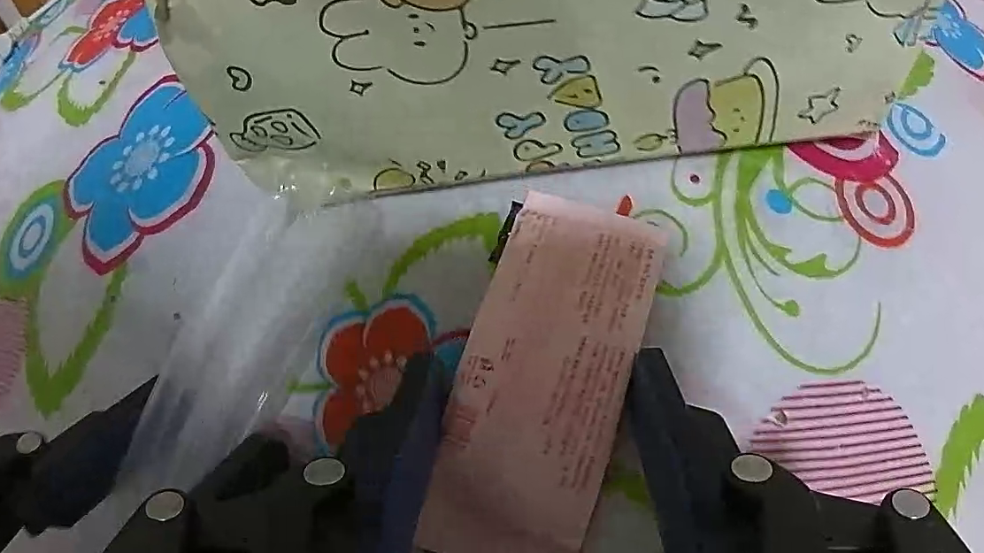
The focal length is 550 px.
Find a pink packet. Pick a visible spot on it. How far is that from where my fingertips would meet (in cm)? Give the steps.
Where the fingertips would meet: at (541, 379), depth ≈ 12.9 cm
Pink packet: at (557, 332), depth ≈ 12.4 cm
Forward = object depth - fingertip depth = 12.4 - 12.9 = -0.5 cm
Right of the fingertips ≈ 0.4 cm
Down from the fingertips ≈ -1.3 cm
Distance = sqrt(forward^2 + right^2 + down^2) = sqrt((-0.5)^2 + 0.4^2 + (-1.3)^2) = 1.4 cm
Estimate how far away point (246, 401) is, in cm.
12.4
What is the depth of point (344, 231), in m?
0.150
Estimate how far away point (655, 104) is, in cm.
12.7
